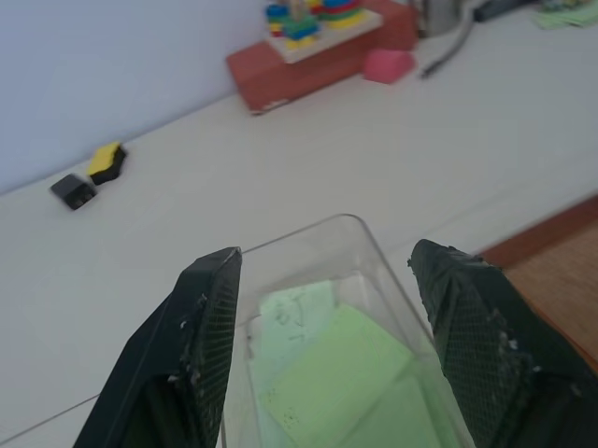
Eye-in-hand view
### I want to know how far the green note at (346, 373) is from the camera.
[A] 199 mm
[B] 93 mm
[A]

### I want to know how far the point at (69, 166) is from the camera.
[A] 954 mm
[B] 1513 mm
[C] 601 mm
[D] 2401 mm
[C]

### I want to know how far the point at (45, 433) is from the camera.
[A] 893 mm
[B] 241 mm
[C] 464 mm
[B]

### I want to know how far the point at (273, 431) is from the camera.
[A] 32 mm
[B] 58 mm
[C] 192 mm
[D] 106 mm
[C]

